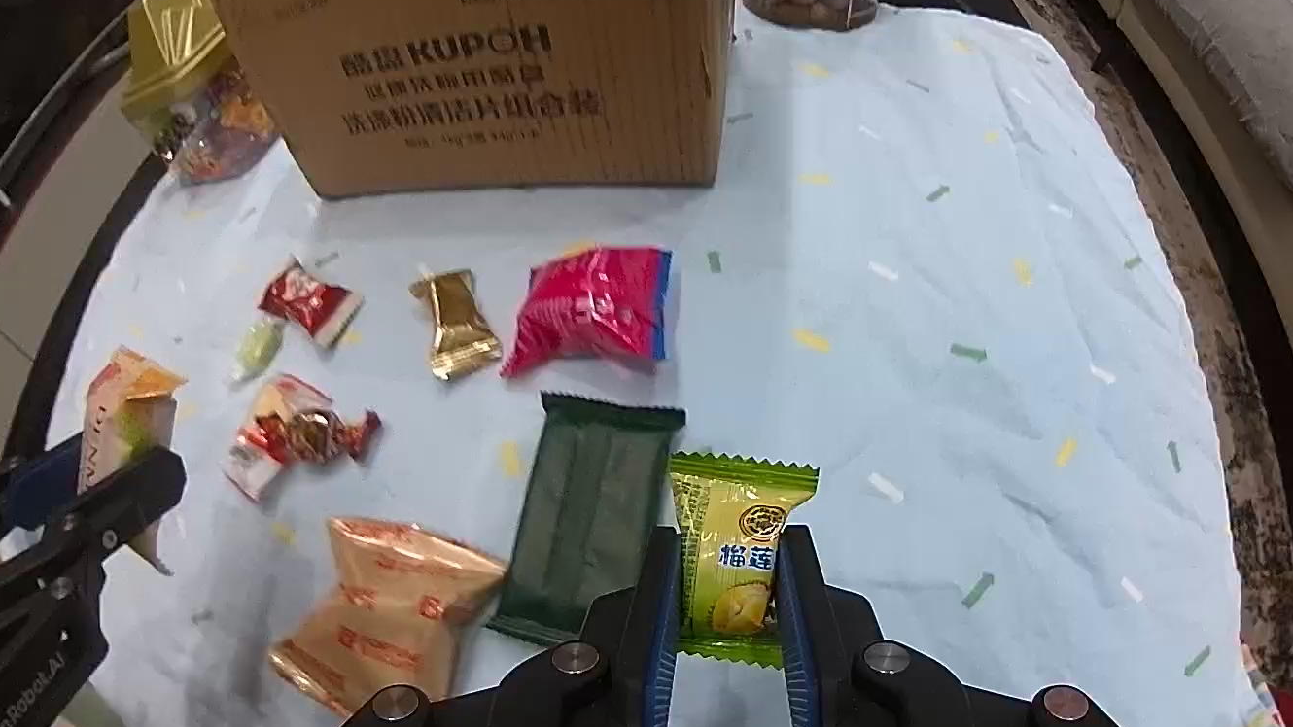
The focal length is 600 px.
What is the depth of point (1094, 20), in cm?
111.2
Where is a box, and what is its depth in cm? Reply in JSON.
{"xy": [522, 14], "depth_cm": 18.6}
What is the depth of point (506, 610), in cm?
18.2
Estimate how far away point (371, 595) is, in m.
0.151
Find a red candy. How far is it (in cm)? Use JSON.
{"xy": [598, 298], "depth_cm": 20.7}
